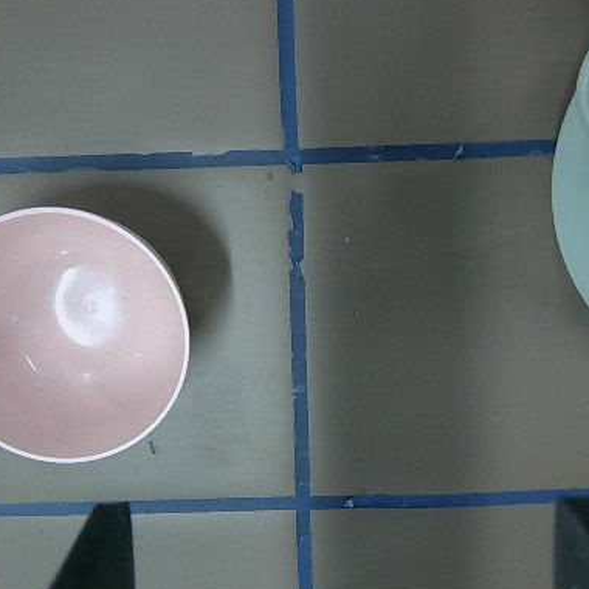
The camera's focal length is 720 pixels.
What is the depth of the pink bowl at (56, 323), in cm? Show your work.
Physical span ≈ 14.7 cm
Edges: (57, 208), (57, 461)
Apparent span = 461 − 208 = 253 px
Depth = focal length × physical span / apparent span = 720 × 14.7 / 253 = 41.8 cm
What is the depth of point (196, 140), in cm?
44.9
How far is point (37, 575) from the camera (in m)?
0.509
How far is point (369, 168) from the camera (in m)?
0.451
